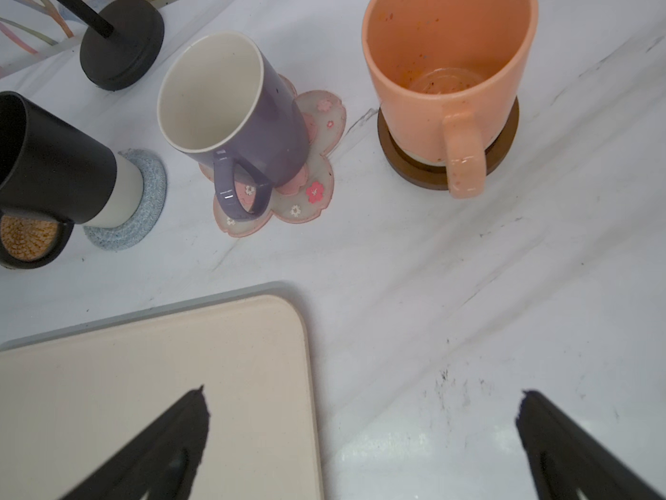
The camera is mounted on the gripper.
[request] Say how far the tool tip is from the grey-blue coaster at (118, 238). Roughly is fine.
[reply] 34 centimeters
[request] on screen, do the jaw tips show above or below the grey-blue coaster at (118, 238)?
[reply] below
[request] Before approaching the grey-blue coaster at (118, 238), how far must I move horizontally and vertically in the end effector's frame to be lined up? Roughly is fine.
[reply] left: 24 centimeters, down: 7 centimeters
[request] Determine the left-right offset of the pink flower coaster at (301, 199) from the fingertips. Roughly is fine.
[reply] left: 5 centimeters
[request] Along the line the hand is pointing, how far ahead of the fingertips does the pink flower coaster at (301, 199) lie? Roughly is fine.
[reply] 20 centimeters
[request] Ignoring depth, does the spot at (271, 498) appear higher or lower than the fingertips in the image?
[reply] lower
